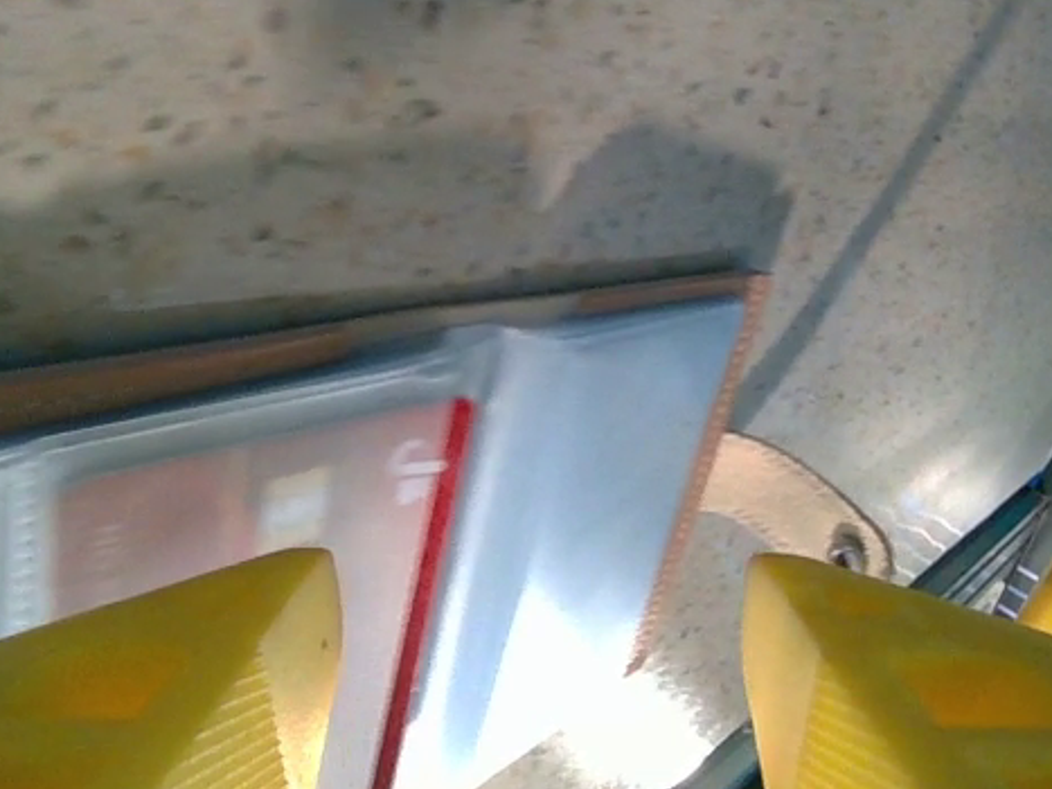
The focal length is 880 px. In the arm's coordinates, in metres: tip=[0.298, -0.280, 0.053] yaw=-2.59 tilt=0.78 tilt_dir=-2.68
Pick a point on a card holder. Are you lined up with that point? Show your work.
Card holder: at (573, 461)
Going straight down, the gripper lands at: (373, 458)
Gap right in the image ≈ 0.038 m
Gap up in the image ≈ -0.024 m
Image right, in the arm's axes = (cos(yaw), sin(yaw)) = (cos(-2.59), sin(-2.59)) = (-0.852, -0.524)
Image up, in the arm's axes = (-sin(yaw), cos(yaw)) = (0.524, -0.852)
Move = gap right × image right + gap up × image up = 0.038 × (-0.852, -0.524) + (-0.024) × (0.524, -0.852) = (-0.045, 0.001) m
Goal = tip + move = (0.298, -0.280) + (-0.045, 0.001) = (0.253, -0.279) m
Length of the move = √((-0.045)² + 0.001²) = 0.045 m
Lined up (within 0.02 m)? 0.045 ≥ 0.02, so no
